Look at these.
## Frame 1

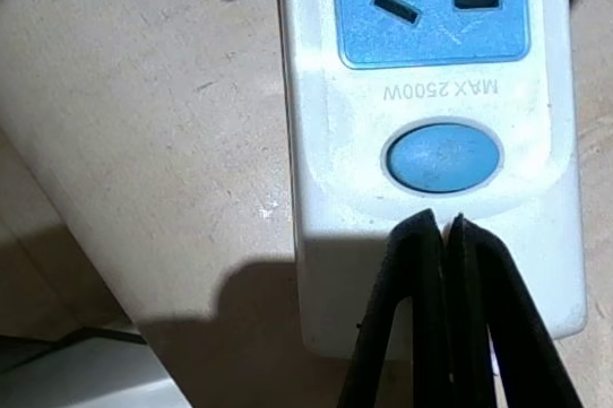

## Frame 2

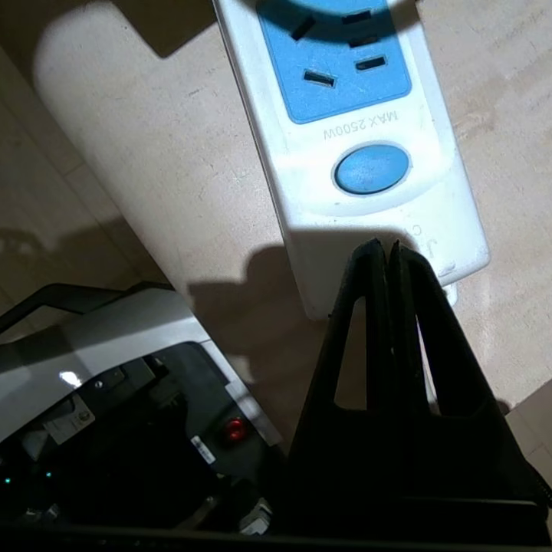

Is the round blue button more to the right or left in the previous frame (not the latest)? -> right
